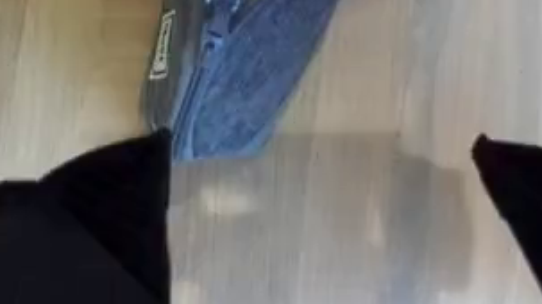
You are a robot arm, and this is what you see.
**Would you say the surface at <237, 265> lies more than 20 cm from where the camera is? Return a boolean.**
True

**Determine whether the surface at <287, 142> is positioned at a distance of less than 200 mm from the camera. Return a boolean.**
False

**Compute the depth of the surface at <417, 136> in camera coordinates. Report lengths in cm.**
I'd say 38.9 cm.

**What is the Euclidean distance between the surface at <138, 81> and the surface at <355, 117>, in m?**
I get 0.130 m.

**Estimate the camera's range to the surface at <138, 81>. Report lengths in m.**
Somewhere near 0.387 m.

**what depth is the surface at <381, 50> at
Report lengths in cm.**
I'd say 39.2 cm.

